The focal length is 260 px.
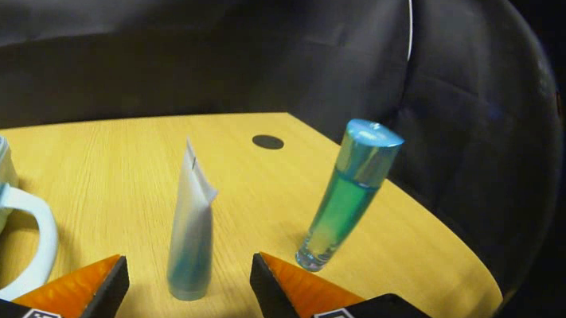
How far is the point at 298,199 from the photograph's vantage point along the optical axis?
292mm

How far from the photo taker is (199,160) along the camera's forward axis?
31.9 cm

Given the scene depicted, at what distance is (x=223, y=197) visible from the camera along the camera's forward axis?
0.262 metres

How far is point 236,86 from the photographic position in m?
0.485

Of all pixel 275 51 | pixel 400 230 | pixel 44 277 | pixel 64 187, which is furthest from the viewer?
pixel 275 51

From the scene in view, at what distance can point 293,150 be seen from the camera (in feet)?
1.335

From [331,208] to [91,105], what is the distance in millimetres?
427

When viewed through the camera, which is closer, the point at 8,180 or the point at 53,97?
the point at 8,180

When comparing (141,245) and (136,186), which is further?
(136,186)

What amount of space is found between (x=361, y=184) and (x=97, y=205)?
0.777ft

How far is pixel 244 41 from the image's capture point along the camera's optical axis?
43.7 centimetres

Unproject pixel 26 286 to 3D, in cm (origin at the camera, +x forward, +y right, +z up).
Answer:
(6.9, -13.6, -9.2)

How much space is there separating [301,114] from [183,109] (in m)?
0.288

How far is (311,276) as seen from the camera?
121mm

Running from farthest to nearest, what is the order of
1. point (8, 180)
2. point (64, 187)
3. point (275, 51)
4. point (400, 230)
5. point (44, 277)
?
point (275, 51)
point (400, 230)
point (64, 187)
point (8, 180)
point (44, 277)

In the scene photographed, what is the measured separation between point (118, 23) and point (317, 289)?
459 millimetres

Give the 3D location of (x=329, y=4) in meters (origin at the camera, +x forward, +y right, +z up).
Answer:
(0.474, 0.144, 0.388)

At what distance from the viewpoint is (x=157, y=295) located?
0.137 meters

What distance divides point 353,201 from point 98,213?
22.4 cm

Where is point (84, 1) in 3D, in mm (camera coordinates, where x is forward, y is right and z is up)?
(228, -281, 295)

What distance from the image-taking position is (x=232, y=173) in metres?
0.308

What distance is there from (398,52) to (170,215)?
0.719 m

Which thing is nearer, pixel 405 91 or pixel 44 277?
pixel 44 277
